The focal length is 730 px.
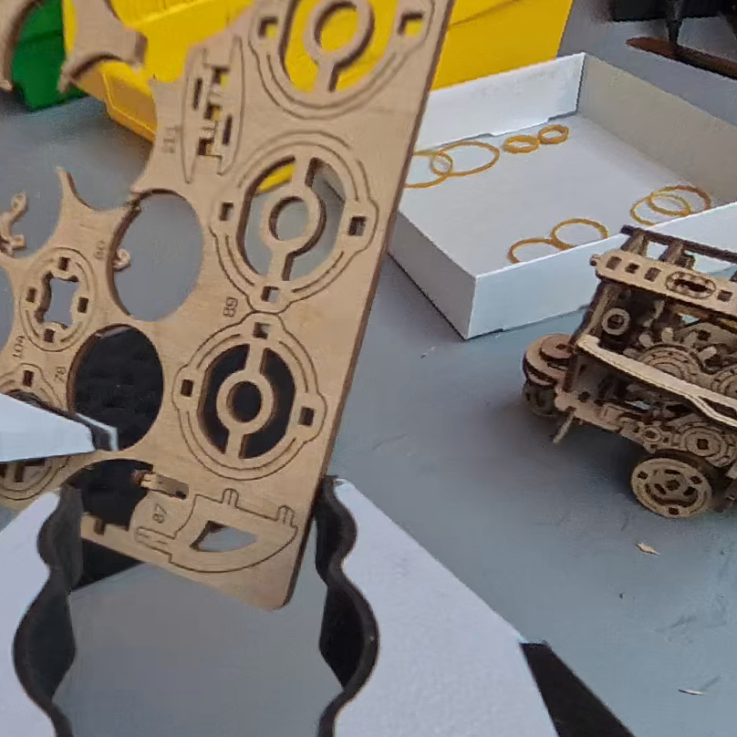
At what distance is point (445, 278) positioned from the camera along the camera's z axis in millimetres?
378

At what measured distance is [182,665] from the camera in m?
0.231

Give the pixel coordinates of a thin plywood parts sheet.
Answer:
(275, 132)

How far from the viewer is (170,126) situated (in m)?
0.153

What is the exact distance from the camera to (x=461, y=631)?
0.095 metres

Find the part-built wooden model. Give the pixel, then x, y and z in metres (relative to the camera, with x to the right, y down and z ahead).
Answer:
(721,378), at (0.103, 0.008, 0.261)

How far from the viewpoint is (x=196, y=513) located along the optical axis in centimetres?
13.9

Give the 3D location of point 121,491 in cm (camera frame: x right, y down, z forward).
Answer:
(-6.9, 3.3, 19.4)

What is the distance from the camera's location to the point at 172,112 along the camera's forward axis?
0.153m

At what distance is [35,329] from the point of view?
0.159 m

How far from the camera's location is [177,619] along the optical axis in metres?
0.246

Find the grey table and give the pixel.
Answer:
[669, 690]
